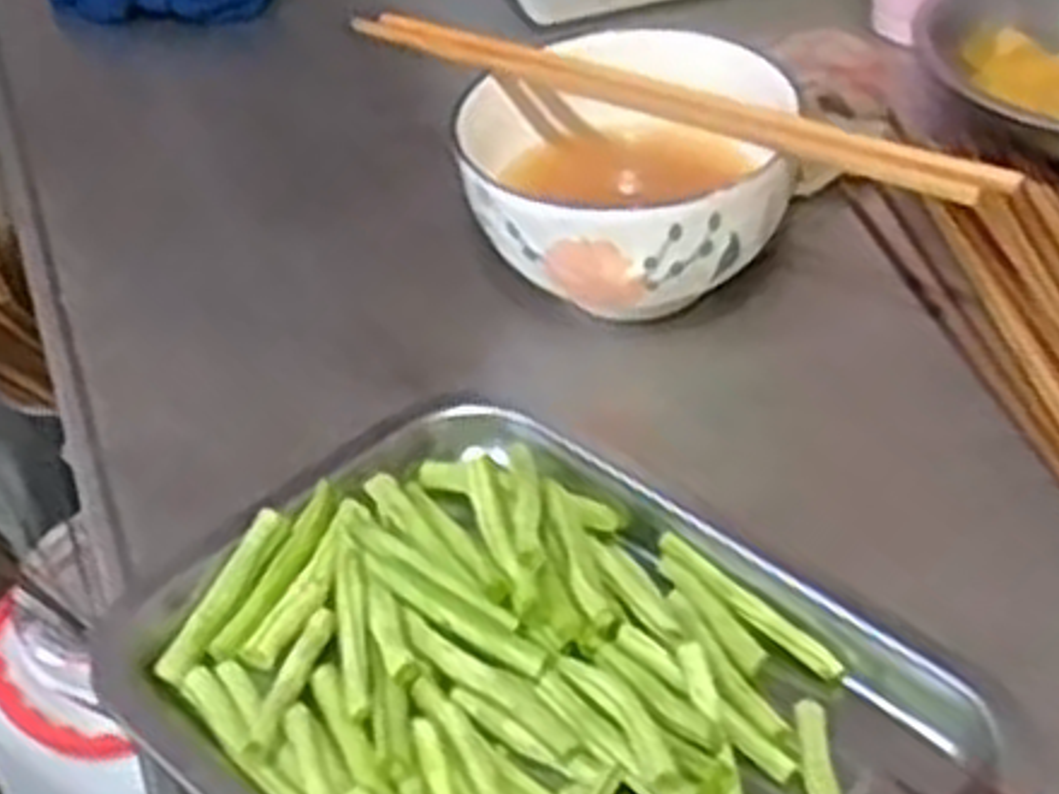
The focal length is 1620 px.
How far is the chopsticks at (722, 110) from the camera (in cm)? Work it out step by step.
Edge pixels: (352, 18), (1014, 193)
Physical size: about 26.0 cm
Apparent size = sqrt((1014 - 352)^2 + (193 - 18)^2) = 685 px
Depth = focal length * physical size / apparent size = 1620 * 26.0 / 685 = 61.5 cm
